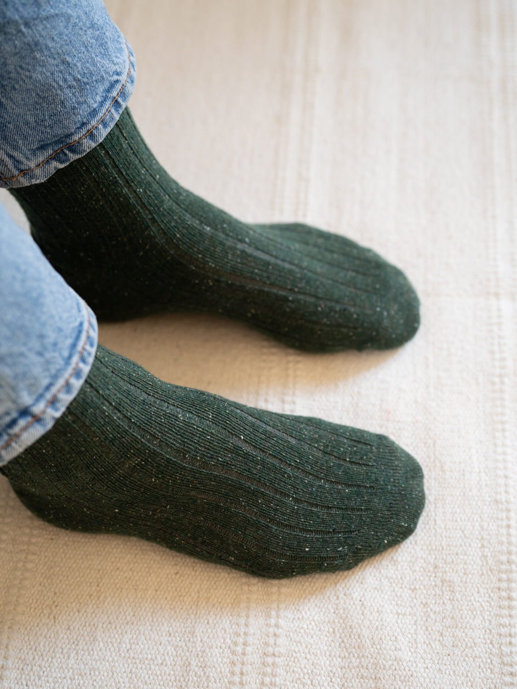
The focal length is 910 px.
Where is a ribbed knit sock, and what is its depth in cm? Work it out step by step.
Pixel: (207, 257)
Opposite edges: (12, 191), (417, 326)
Apparent span = sqrt((417 - 12)^2 + (326 - 191)^2) = 427 px
True span: about 26.0 cm
Distance from the camera = focal length * true span / apparent span = 910 * 26.0 / 427 = 55.4 cm
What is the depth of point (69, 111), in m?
0.44
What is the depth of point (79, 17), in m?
0.43
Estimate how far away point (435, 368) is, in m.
0.57
